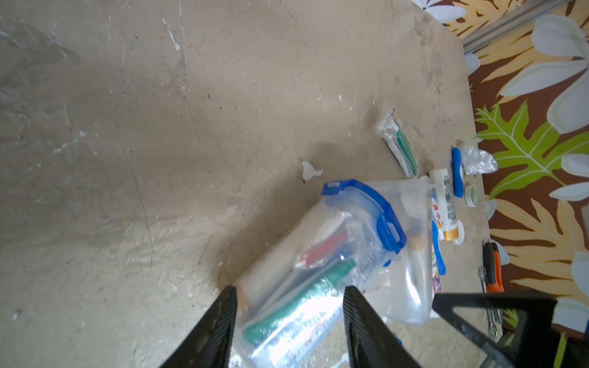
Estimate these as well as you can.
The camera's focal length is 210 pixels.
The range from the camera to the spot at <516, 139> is 52.5 cm.
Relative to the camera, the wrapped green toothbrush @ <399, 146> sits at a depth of 30.5 cm.
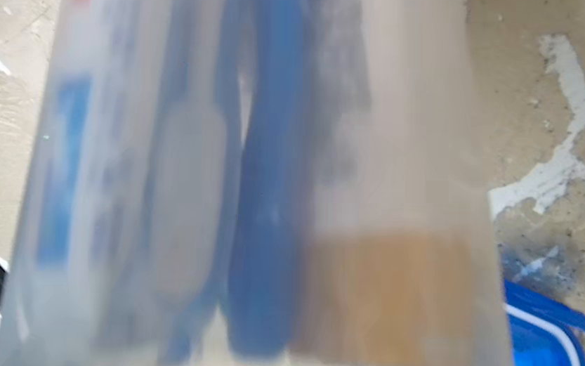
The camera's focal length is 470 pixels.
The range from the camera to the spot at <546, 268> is 19.8 cm.
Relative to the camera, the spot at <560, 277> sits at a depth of 20.0 cm.
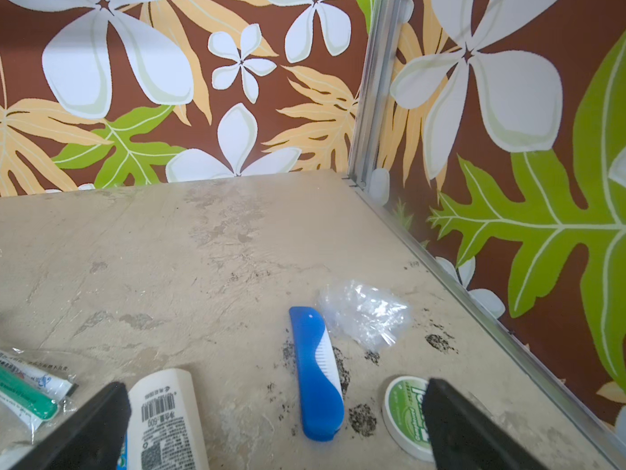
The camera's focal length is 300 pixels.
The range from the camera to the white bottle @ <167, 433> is 16.4 cm.
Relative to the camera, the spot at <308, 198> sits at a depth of 44.8 cm.
